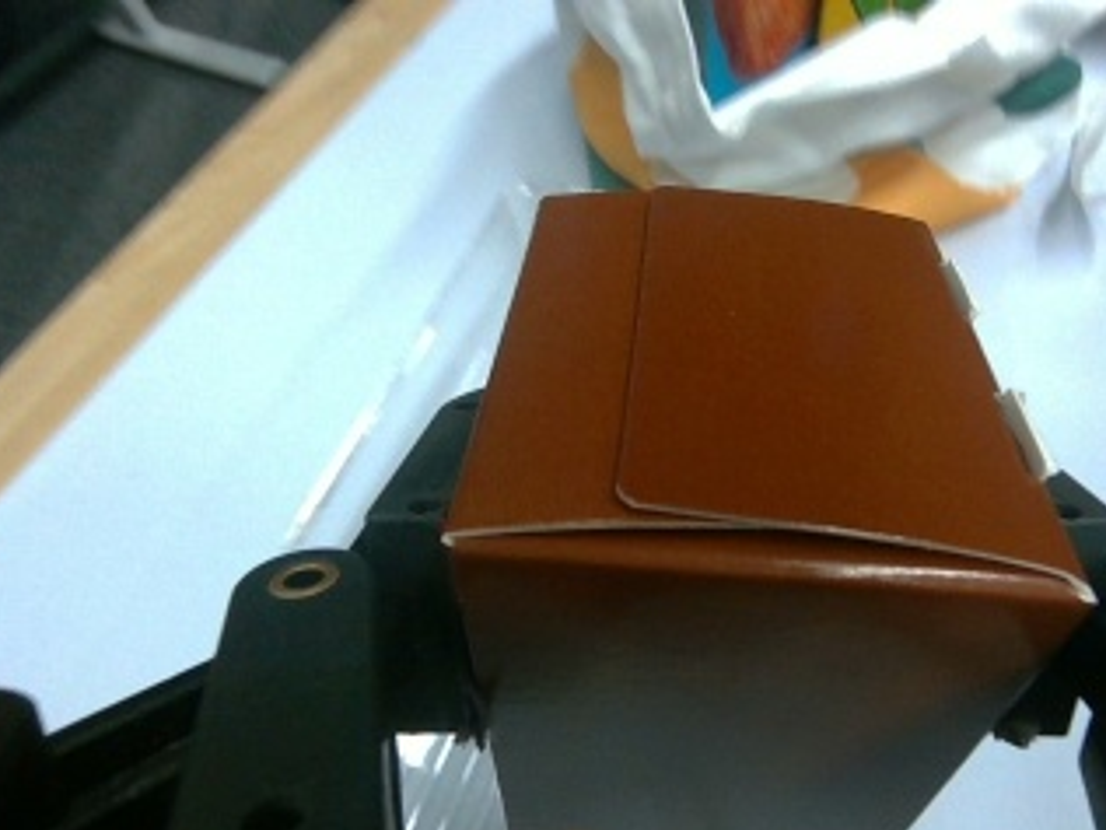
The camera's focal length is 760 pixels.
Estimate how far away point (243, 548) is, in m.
0.30
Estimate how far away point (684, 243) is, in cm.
10.0
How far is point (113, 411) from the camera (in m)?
0.34
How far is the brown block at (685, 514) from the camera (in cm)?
7.0
